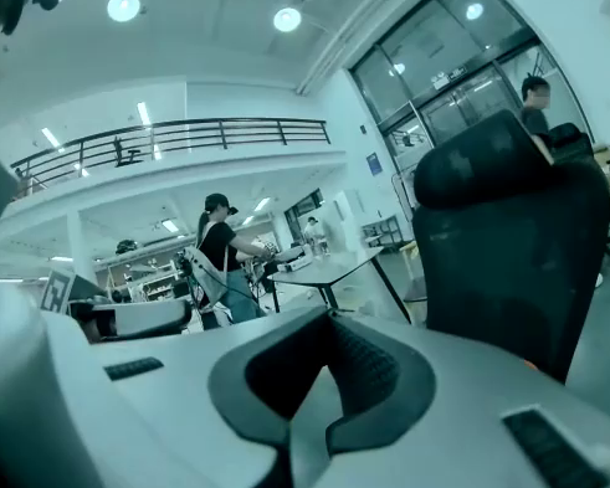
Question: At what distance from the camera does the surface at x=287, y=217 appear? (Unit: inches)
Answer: 239.1

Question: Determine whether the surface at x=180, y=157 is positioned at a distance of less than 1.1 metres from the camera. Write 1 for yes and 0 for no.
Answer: 0

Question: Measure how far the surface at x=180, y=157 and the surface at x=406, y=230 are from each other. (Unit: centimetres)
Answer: 430.0

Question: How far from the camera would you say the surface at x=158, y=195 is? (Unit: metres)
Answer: 2.654

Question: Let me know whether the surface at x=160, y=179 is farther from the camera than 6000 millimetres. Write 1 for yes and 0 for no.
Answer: 0

